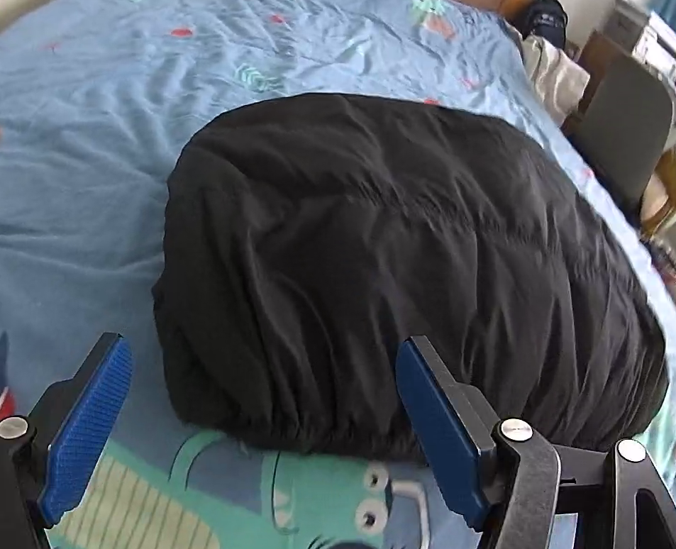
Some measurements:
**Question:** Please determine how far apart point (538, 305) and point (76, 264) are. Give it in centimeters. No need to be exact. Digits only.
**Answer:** 37

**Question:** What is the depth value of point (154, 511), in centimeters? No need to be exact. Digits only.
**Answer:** 25

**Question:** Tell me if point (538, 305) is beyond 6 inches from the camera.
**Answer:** Yes

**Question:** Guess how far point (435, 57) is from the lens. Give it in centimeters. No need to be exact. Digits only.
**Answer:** 110

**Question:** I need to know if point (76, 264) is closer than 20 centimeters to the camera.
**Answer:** No

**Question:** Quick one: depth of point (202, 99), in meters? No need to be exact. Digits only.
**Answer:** 0.54

